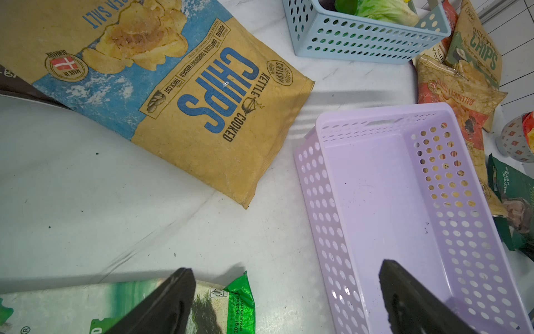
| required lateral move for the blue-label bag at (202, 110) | left |
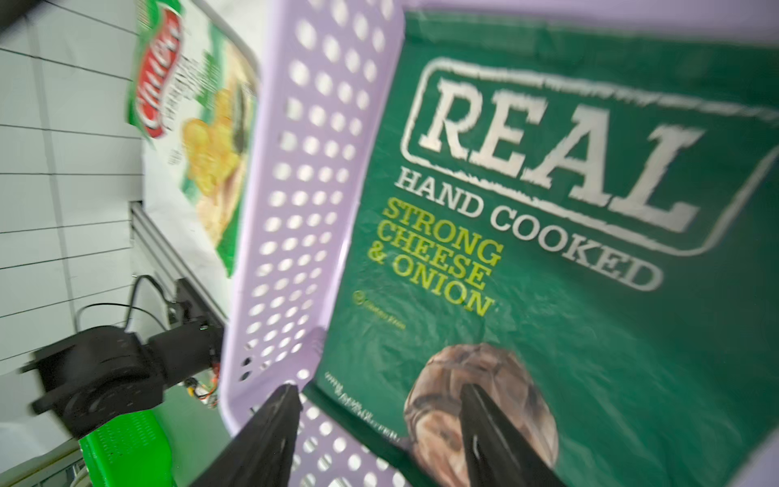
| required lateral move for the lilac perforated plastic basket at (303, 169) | left |
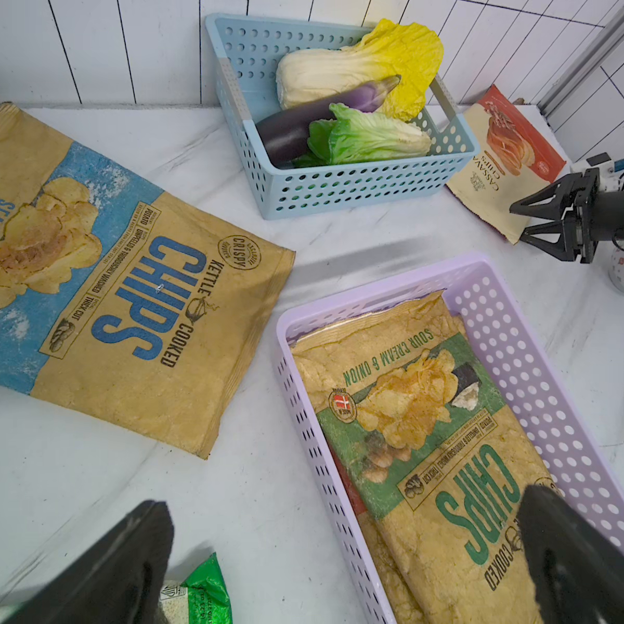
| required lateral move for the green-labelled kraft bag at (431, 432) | right |
